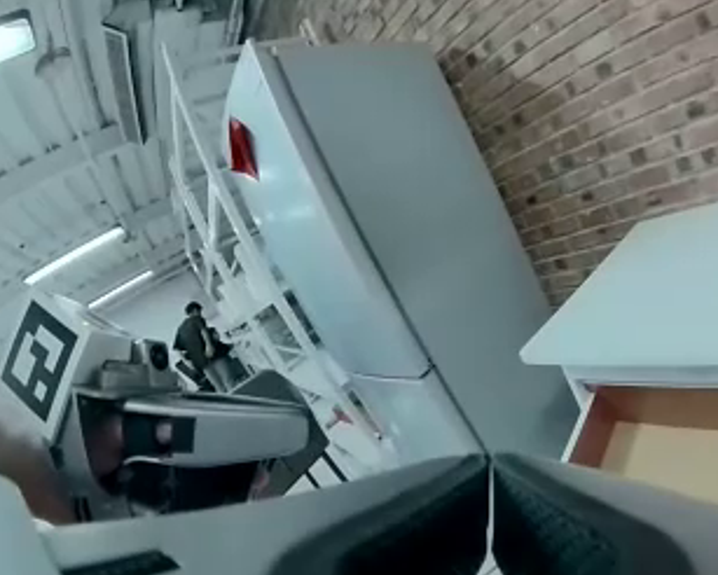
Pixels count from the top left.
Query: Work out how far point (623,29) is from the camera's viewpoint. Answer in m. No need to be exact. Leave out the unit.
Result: 0.53
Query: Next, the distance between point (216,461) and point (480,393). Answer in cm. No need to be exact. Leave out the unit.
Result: 80
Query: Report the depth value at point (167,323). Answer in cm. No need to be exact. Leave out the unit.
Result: 476
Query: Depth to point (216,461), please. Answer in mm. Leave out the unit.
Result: 191
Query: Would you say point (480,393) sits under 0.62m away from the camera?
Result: Nope
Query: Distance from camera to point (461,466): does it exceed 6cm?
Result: Yep
